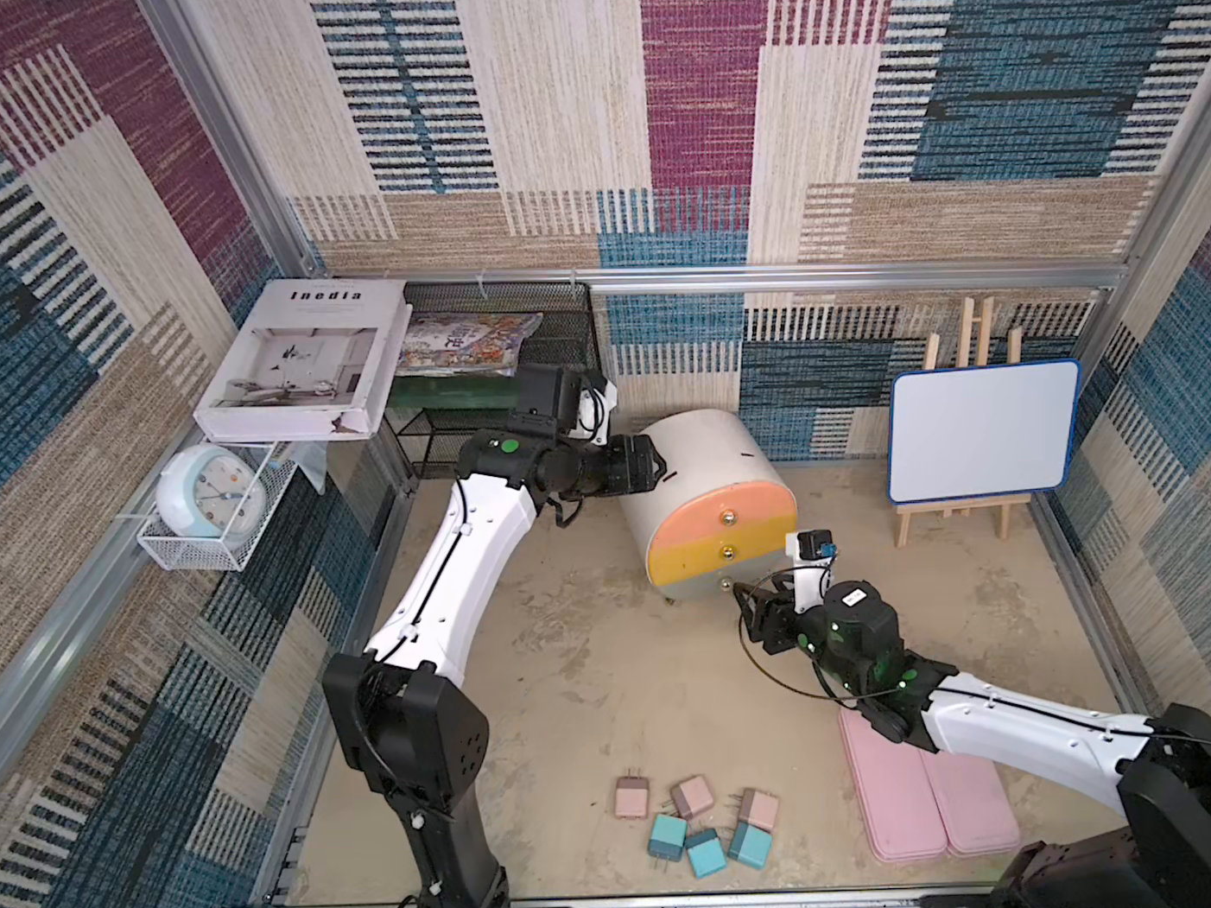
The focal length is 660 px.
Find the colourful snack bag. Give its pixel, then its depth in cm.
(434, 344), 85.7 cm
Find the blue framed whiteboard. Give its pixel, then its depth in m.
(955, 432), 1.030 m
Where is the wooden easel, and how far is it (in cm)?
(906, 512), 107.8 cm
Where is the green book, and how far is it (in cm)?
(434, 392), 97.3 cm
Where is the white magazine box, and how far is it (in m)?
(324, 354), 0.772 m
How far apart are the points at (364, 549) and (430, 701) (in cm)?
78.3
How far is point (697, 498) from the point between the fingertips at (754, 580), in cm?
12.9
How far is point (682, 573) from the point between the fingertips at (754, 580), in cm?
13.9
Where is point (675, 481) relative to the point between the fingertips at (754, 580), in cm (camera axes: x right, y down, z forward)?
-10.2, -13.0, 4.8
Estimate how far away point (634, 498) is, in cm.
99.5
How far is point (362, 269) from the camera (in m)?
0.950
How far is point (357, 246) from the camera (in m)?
0.925
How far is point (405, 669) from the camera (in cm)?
47.3
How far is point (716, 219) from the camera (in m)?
0.910
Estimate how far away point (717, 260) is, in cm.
96.3
